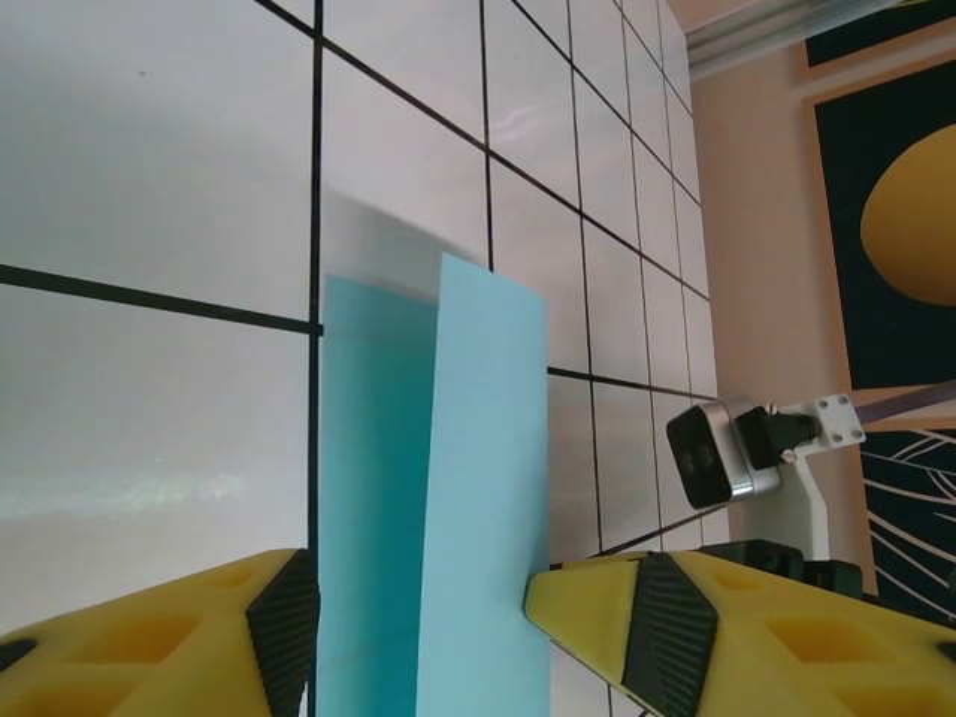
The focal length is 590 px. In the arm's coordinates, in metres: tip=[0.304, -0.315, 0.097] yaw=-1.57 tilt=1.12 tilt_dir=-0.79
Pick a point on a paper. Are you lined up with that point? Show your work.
Paper: pixel (433, 493)
Spot straight below the gripper: (180, 549)
Gap right in the picture: about 0.056 m
Gap up in the picture: about 0.014 m
Picture right, in the arm's axes = (cos(yaw), sin(yaw)) = (cos(-1.57), sin(-1.57)) = (0.001, -1.000)
Picture up, in the arm's axes = (-sin(yaw), cos(yaw)) = (1.000, 0.001)
Move = gap right * picture right + gap up * picture up = 0.056 * (0.001, -1.000) + 0.014 * (1.000, 0.001) = (0.014, -0.056) m
Goal = tip + move = (0.304, -0.315) + (0.014, -0.056) = (0.318, -0.371) m
Distance to move = sqrt(0.014^2 + (-0.056)^2) = 0.058 m
Lined up (within 0.02 m)? 0.058 >= 0.02, so no
